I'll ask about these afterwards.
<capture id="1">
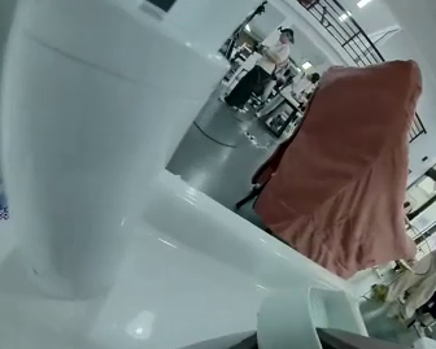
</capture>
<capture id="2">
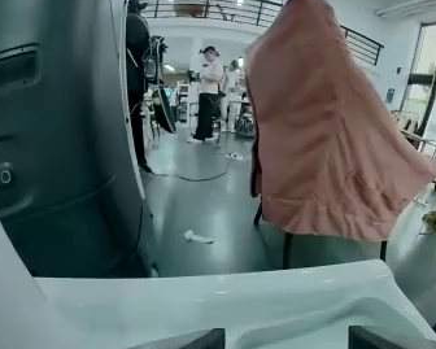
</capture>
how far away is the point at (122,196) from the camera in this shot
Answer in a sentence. The point at (122,196) sits about 48 centimeters away.
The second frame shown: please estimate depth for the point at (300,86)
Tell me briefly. About 42 centimeters.
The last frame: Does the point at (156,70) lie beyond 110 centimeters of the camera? Yes.
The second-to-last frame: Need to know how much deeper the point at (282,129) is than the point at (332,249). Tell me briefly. By about 376 centimeters.
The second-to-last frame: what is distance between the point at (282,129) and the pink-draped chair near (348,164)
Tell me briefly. Just about 411 centimeters.
